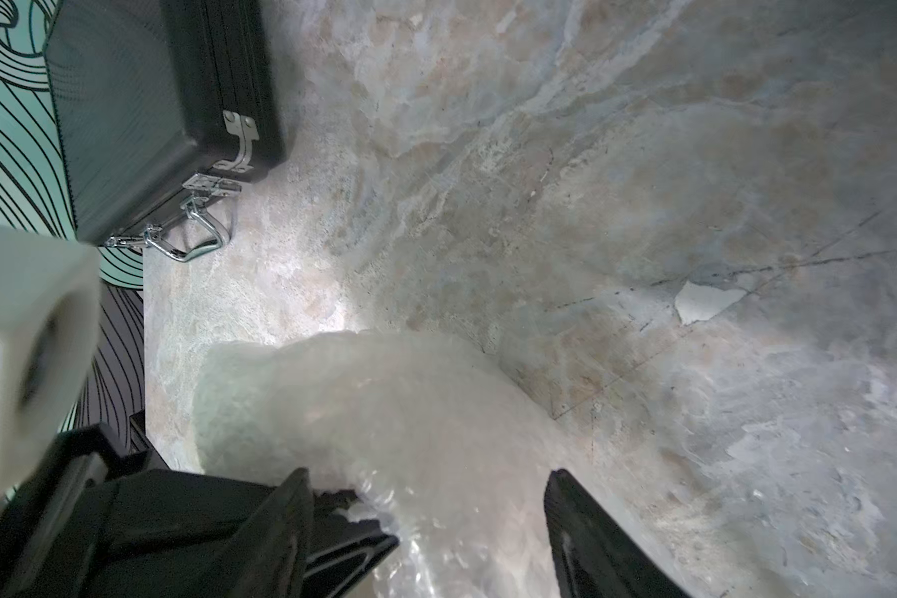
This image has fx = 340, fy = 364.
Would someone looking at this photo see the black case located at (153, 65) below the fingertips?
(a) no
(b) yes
a
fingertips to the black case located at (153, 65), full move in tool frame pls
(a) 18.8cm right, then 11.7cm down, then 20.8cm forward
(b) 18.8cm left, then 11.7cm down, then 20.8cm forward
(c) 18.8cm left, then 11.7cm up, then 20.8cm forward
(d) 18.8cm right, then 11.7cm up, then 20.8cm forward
c
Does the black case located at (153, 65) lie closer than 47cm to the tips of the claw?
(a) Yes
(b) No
a
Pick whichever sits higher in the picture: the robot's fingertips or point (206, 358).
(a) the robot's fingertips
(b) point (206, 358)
b
